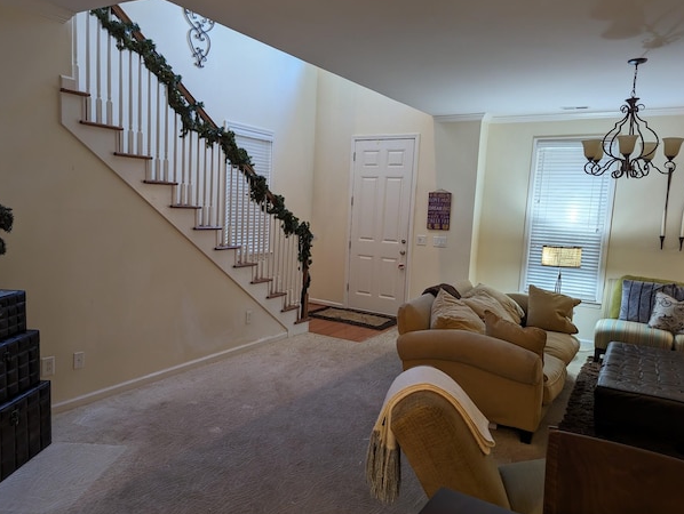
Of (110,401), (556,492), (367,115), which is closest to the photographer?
(556,492)

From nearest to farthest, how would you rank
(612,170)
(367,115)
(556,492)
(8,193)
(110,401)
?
(556,492) → (8,193) → (110,401) → (612,170) → (367,115)

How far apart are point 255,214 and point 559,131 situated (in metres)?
3.51

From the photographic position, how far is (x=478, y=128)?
5.71 m

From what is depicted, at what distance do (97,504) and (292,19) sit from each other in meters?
2.83

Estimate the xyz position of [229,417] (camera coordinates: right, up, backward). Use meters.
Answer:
(-0.76, -1.09, -3.28)

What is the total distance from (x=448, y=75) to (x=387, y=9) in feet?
4.79

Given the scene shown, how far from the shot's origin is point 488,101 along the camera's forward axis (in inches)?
195

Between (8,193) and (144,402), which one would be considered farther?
(144,402)

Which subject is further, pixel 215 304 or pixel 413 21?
pixel 215 304

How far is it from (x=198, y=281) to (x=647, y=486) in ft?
11.9

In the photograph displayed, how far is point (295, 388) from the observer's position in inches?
152

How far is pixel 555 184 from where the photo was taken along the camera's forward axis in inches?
220

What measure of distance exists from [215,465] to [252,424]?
532mm

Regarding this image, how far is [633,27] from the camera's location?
286cm

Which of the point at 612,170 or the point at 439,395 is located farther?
the point at 612,170

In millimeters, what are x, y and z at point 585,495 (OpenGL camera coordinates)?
(537, -527, -1081)

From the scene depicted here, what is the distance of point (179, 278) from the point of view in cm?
396

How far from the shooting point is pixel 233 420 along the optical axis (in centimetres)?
323

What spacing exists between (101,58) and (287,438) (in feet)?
9.62

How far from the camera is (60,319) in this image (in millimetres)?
3160

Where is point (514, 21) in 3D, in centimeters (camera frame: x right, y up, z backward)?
(98, 135, -282)

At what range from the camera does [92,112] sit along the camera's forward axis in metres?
3.21
